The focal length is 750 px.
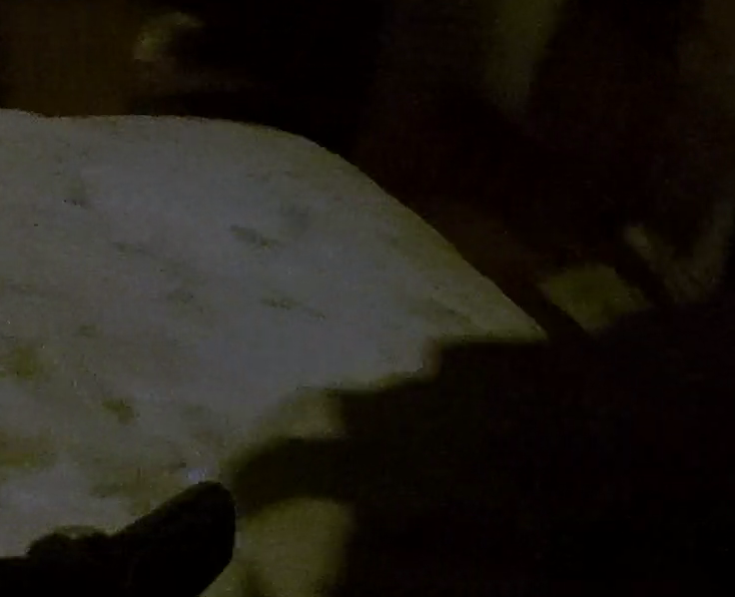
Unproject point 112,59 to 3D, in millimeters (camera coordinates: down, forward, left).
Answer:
(-492, 1441, 540)

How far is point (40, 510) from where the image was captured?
409 millimetres

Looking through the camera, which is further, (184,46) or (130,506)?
(184,46)

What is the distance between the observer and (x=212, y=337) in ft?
1.813

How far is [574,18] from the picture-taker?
184.4 cm

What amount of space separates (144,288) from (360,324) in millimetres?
178

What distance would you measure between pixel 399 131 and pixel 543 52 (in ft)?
1.496

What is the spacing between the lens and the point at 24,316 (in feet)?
1.763

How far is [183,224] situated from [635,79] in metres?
1.376

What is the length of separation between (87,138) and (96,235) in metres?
0.197

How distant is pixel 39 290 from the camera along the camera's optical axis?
22.19 inches

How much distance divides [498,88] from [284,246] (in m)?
1.517

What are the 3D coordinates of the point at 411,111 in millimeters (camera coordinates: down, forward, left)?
(-486, 1906, -107)

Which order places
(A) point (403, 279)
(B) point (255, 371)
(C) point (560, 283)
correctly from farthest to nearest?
1. (C) point (560, 283)
2. (A) point (403, 279)
3. (B) point (255, 371)

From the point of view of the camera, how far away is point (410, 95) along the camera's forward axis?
6.189ft

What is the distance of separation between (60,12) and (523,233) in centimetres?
131.0

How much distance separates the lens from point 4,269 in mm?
574

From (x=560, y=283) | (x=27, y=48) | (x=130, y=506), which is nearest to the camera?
(x=130, y=506)

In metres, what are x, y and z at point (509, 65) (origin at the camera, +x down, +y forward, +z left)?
(-0.655, 1.999, -0.385)

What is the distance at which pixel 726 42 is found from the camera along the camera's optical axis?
1406 millimetres

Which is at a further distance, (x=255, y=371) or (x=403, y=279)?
(x=403, y=279)

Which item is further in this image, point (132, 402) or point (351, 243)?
point (351, 243)

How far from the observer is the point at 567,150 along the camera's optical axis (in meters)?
1.894
